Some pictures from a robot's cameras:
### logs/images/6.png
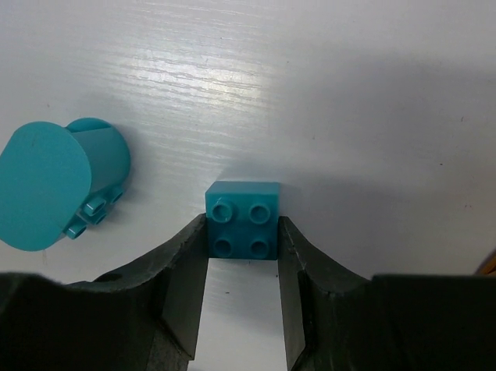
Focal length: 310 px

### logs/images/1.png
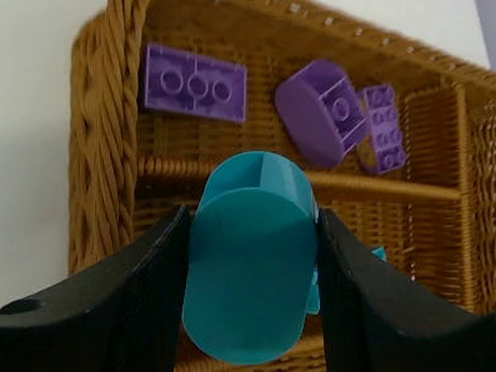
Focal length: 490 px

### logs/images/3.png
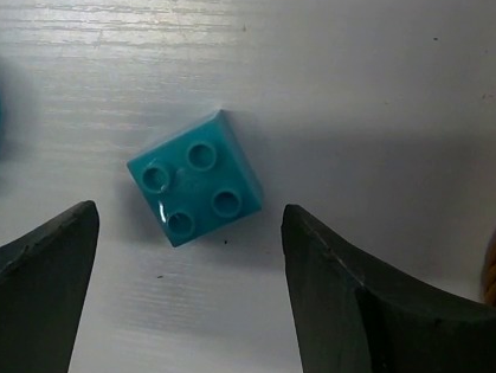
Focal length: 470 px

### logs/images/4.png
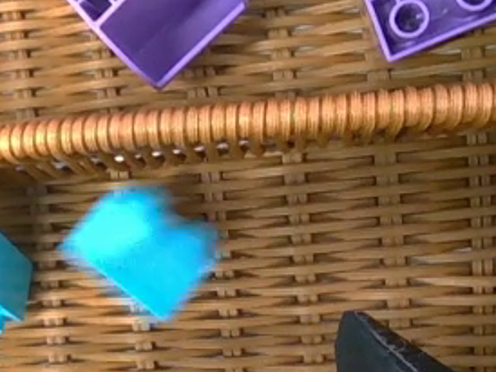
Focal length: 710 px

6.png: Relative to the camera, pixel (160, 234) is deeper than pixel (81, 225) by 2.3 cm.
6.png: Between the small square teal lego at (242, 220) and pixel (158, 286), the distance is 6.7 cm.
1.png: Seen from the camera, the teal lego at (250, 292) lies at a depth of 14.3 cm.
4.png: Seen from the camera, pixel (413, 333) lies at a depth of 20.4 cm.
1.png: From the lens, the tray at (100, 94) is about 19.7 cm away.
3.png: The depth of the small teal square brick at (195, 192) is 14.0 cm.
